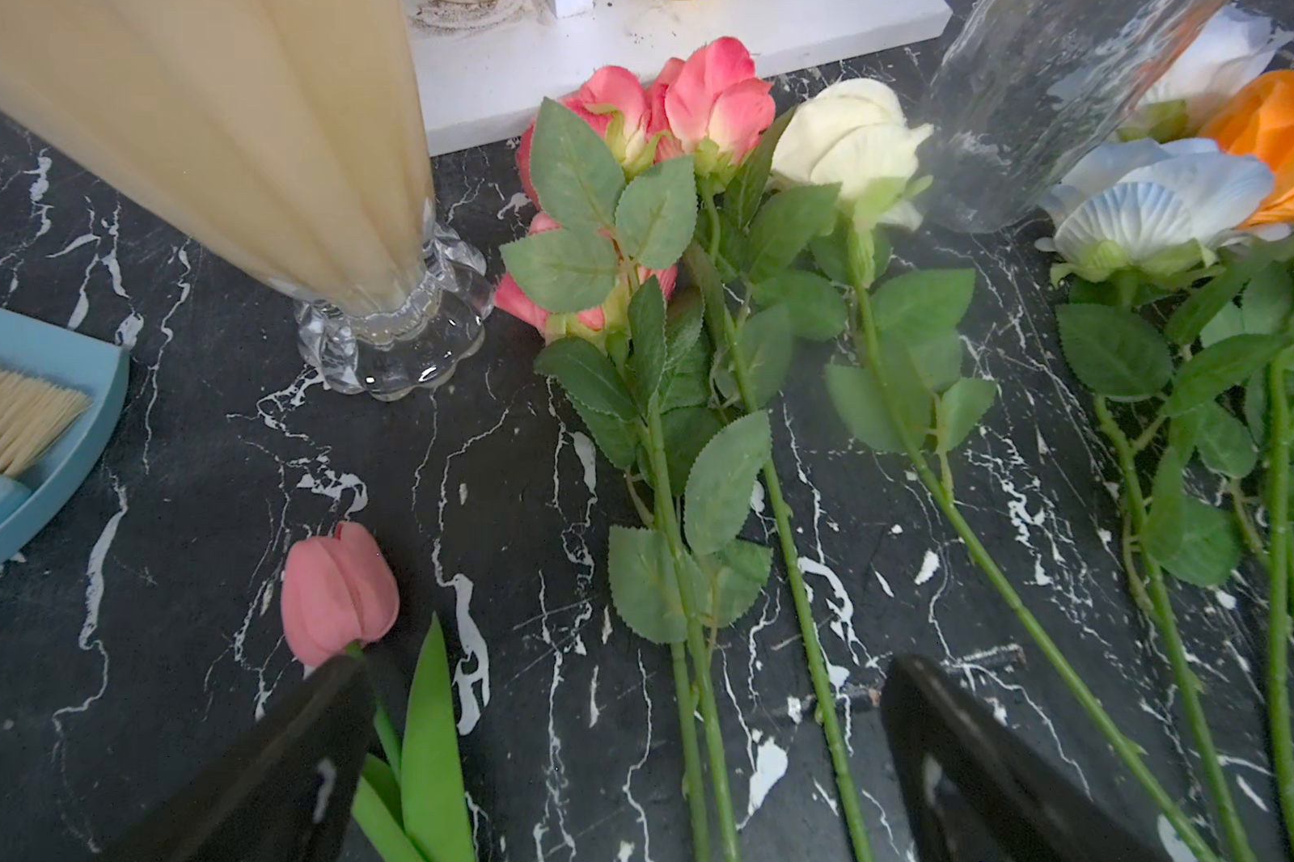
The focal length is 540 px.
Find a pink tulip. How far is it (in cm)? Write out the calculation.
Location: (339, 593)
Edge pixels: (308, 538), (355, 641)
Size in pixels = √((355 - 308)² + (641 - 538)²) = 113 px
True size ≈ 3.8 cm
Depth = focal length × true size / size in pixels = 540 × 3.8 / 113 = 18.2 cm
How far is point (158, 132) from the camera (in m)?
0.119
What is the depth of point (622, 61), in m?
0.320
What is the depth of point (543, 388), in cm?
25.3
